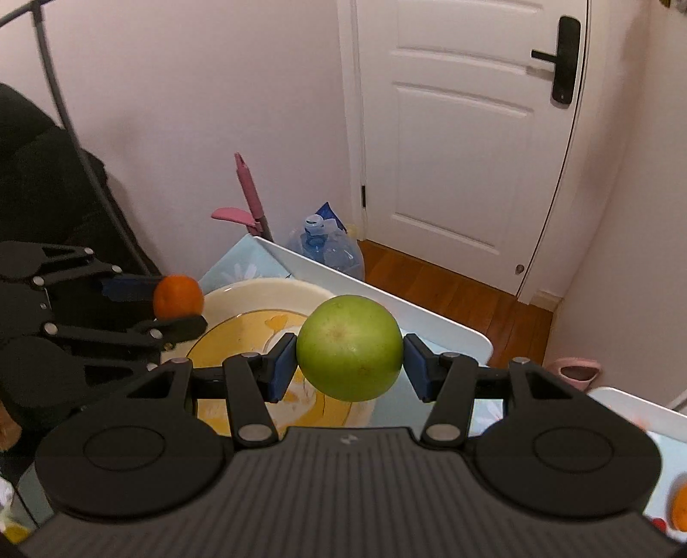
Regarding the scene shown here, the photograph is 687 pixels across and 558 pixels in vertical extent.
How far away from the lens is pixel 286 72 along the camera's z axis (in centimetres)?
84.0

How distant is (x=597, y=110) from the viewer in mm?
629

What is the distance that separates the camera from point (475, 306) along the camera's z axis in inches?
48.69

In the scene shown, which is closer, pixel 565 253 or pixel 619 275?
pixel 619 275

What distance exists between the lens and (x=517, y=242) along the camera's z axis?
108.7cm

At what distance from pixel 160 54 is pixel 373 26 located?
2.320 ft

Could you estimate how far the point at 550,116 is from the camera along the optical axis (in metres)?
0.74

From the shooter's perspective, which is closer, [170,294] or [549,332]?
[170,294]

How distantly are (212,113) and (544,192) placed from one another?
1.03m

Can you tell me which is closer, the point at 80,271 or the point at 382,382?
the point at 382,382

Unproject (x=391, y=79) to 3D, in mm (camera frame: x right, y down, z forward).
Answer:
(154, -642, 974)

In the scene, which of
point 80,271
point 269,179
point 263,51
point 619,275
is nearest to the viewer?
point 80,271

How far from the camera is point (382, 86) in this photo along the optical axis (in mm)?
1010

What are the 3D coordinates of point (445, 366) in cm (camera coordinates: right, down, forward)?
(3.2, 3.4, 9.8)

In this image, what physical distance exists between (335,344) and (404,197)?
1219 millimetres

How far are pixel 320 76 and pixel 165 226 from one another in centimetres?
70.7

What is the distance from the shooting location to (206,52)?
60.1 cm

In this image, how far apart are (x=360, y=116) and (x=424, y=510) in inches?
49.44

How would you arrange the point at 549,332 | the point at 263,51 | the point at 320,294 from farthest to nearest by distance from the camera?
the point at 549,332
the point at 263,51
the point at 320,294

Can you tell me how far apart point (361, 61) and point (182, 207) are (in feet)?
2.59

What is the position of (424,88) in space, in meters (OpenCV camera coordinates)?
(0.259, -0.585, 0.932)

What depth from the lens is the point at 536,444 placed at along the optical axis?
0.154 ft

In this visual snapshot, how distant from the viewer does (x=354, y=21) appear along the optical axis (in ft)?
2.88
